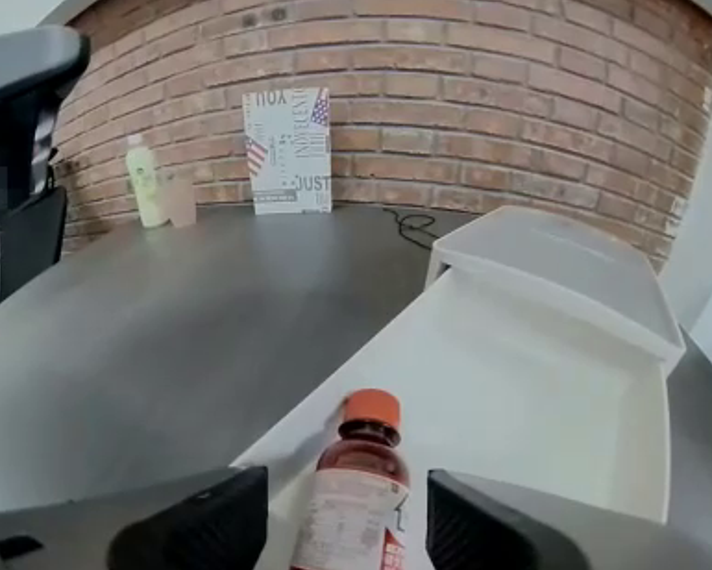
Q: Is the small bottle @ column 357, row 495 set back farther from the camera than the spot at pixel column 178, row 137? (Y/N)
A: N
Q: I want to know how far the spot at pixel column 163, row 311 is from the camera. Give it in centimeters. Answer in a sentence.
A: Along the camera's viewing axis, the spot at pixel column 163, row 311 is 30.2cm out.
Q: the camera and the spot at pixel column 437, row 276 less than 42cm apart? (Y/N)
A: Y
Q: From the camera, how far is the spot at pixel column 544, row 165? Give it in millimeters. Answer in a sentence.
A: The depth of the spot at pixel column 544, row 165 is 571mm.
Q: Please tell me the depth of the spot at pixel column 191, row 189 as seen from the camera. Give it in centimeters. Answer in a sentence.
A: The spot at pixel column 191, row 189 appears at a camera distance of 60.8cm.
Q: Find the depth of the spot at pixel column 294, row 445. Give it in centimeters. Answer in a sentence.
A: The camera is separated from the spot at pixel column 294, row 445 by 13.3cm.
